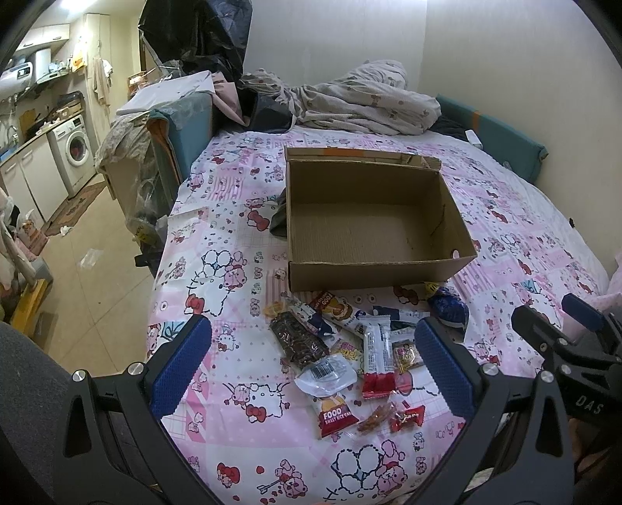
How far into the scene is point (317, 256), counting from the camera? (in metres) 0.391 m
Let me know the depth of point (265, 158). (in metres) 0.672 m
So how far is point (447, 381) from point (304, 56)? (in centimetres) 189.7 cm
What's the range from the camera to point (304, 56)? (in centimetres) 130.7 cm
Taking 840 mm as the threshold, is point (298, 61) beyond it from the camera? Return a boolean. true
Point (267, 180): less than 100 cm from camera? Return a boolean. true
